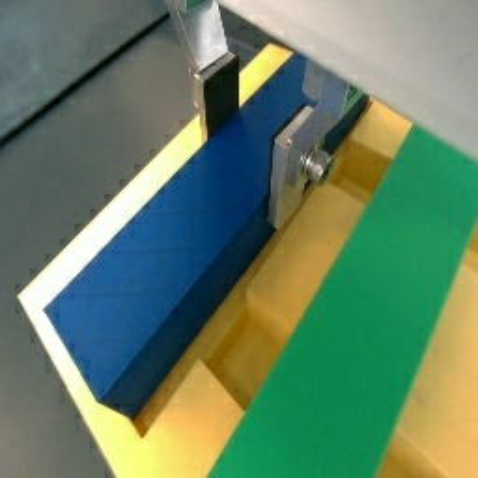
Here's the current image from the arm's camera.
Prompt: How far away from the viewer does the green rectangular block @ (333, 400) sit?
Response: 0.091 meters.

